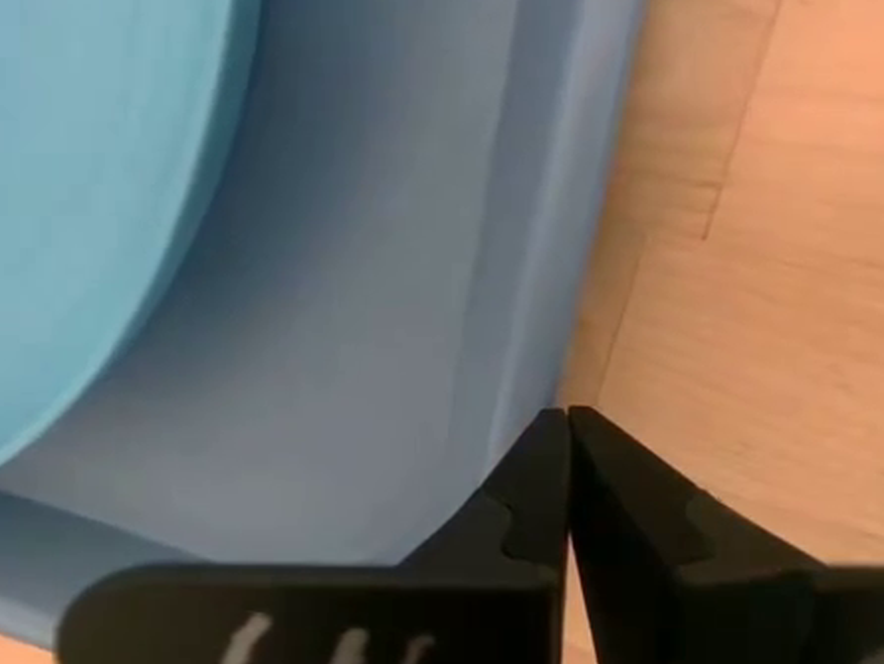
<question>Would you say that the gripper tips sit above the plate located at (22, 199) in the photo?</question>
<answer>No.</answer>
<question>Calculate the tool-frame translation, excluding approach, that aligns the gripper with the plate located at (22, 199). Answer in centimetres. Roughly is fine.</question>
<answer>The sideways and vertical offset from the gripper's axis to the plate located at (22, 199) is 11 centimeters left and 3 centimeters up.</answer>
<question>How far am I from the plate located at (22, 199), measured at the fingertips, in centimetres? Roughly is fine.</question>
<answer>From the fingertips, the distance to the plate located at (22, 199) comes to 12 centimeters.</answer>
